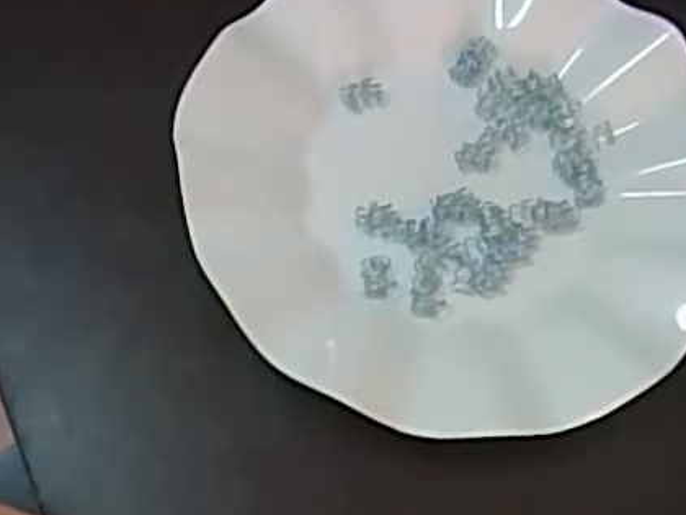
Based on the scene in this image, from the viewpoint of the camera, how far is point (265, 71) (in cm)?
36.8

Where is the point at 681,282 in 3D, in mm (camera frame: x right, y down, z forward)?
(111, 8, 343)

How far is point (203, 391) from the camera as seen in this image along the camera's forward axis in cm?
33.8

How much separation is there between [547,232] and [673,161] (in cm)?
5.1

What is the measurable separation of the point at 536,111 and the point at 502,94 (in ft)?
0.046

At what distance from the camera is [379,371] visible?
332mm

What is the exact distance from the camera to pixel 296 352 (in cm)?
32.4

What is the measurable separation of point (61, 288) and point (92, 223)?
1.10 inches

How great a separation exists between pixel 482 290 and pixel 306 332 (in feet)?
0.210

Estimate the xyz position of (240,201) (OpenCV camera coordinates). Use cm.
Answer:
(-3.5, -1.9, 35.0)

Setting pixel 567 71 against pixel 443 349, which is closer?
pixel 443 349

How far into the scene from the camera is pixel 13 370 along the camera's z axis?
33.6cm

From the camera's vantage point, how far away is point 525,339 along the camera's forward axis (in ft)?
1.123

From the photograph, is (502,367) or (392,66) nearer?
(502,367)

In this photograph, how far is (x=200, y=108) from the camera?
34.9 centimetres

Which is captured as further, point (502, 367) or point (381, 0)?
point (381, 0)

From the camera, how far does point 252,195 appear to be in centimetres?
35.3

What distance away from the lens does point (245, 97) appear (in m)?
0.361

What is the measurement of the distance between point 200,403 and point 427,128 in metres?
0.128

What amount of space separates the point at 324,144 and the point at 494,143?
0.062 m

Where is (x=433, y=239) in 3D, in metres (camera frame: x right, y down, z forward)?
(0.031, -0.006, 0.357)
